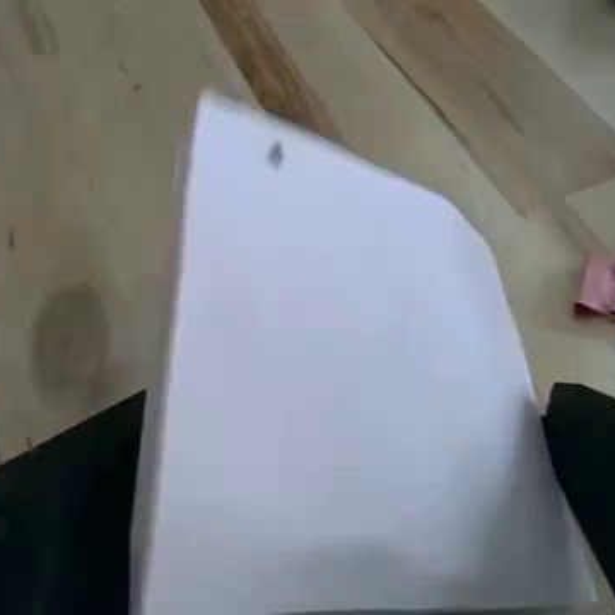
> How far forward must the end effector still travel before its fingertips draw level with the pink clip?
about 0.8 cm
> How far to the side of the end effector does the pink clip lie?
4.6 cm to the right
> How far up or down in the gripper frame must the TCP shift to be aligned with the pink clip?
1.8 cm up
